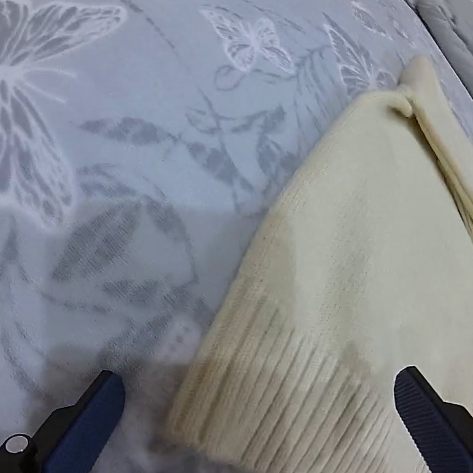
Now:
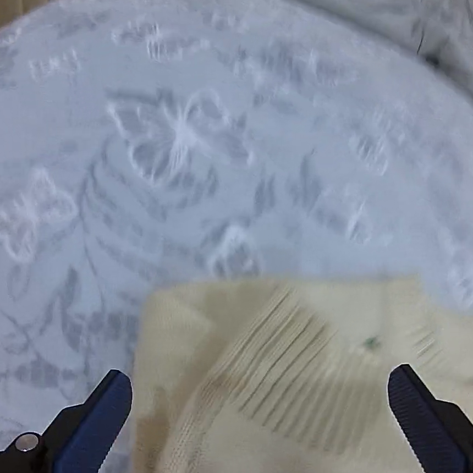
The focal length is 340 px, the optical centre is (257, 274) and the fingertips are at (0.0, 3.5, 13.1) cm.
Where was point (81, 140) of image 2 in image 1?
[303, 28]
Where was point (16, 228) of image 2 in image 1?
[237, 41]
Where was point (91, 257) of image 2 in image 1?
[298, 112]
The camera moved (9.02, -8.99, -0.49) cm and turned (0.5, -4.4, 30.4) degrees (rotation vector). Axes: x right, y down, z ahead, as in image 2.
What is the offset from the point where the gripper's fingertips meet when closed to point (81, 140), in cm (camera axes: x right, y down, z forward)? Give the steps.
Same point in image 1: (303, 28)
Lens distortion: too large to triangulate
Estimated depth ~ 23.5 cm
Right of the camera ~ -14.4 cm
Down from the camera ~ -10.9 cm
From the fingertips = (right, down, depth) - fingertips = (-14.4, -10.9, 23.5) - (0.0, 3.5, 13.1) = (-14.4, -14.4, 10.4) cm
Would closing now pinch that exact spot? no
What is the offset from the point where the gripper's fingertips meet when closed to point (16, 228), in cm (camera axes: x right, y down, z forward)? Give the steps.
Same point in image 1: (237, 41)
Lens distortion: too large to triangulate
Estimated depth ~ 18.4 cm
Right of the camera ~ -16.2 cm
Down from the camera ~ -3.1 cm
From the fingertips = (right, down, depth) - fingertips = (-16.2, -3.1, 18.4) - (0.0, 3.5, 13.1) = (-16.2, -6.6, 5.3) cm
Would closing now pinch that exact spot? no
